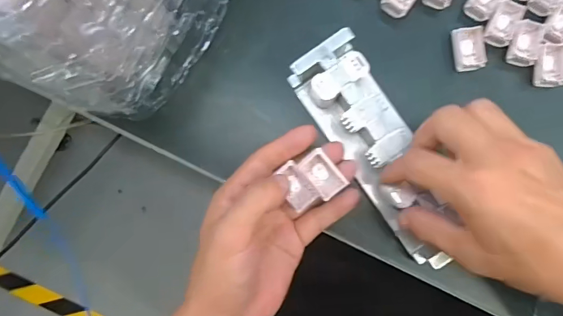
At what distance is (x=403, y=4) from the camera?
0.340m

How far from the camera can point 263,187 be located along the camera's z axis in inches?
9.99

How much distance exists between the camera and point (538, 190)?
210 millimetres

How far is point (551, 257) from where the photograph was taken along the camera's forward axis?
0.202m

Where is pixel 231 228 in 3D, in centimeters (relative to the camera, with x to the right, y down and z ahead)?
(-3.0, 4.3, 24.6)

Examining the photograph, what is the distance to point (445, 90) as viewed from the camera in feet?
1.131

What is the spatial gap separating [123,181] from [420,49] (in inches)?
36.82

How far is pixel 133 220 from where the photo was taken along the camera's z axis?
1.127 m

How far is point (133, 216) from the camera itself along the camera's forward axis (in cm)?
112.2

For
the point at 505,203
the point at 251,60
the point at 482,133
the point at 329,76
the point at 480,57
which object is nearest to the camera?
the point at 505,203

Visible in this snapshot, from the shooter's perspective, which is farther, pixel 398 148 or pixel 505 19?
pixel 505 19

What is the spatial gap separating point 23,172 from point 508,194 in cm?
101.1

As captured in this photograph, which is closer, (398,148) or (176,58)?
(398,148)

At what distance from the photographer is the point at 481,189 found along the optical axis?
216 mm

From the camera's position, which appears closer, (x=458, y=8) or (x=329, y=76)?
(x=329, y=76)

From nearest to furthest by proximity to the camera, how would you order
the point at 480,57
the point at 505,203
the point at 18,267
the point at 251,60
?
1. the point at 505,203
2. the point at 480,57
3. the point at 251,60
4. the point at 18,267

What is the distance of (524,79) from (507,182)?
173 mm

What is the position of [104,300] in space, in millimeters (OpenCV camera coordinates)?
(-515, 418, 1188)

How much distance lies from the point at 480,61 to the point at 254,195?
0.746ft

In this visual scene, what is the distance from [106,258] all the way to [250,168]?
1.021 meters

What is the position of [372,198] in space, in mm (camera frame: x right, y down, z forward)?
(77, 34, 335)

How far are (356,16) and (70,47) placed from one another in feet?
0.757

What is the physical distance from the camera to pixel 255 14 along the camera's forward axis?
0.355 m
